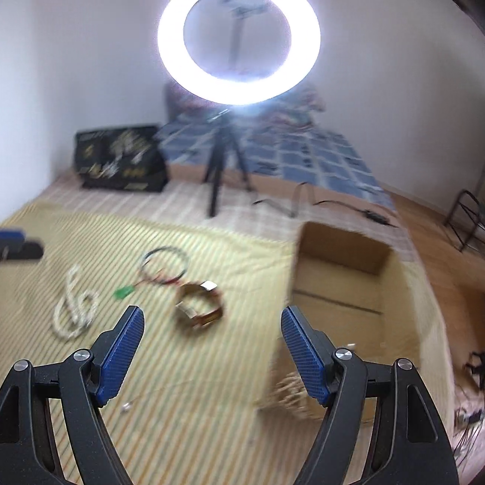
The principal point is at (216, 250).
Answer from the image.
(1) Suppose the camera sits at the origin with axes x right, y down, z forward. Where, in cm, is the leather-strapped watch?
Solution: (-0.5, 5.3, 28.8)
